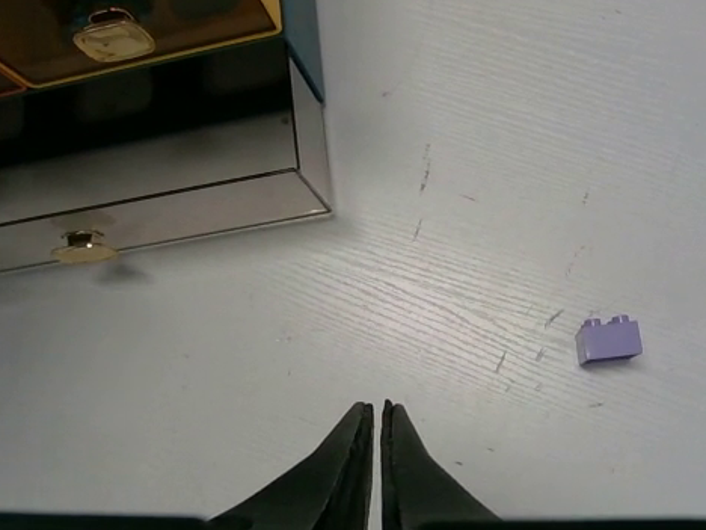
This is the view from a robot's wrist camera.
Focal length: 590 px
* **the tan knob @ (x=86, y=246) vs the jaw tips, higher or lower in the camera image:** higher
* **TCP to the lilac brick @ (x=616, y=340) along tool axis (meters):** 0.14
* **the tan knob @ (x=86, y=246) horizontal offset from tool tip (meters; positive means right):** -0.20
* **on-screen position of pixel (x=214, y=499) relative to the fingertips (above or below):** below
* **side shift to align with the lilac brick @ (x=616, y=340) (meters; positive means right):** 0.13
